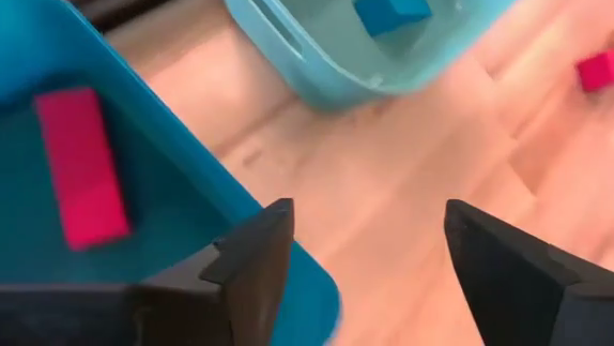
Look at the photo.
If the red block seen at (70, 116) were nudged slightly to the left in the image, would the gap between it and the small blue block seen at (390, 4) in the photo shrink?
no

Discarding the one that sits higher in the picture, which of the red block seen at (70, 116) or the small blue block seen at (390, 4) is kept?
the red block

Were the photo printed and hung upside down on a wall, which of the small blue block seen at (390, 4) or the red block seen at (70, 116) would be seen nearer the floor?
the small blue block

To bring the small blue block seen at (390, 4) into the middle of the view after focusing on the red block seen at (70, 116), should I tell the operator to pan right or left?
right

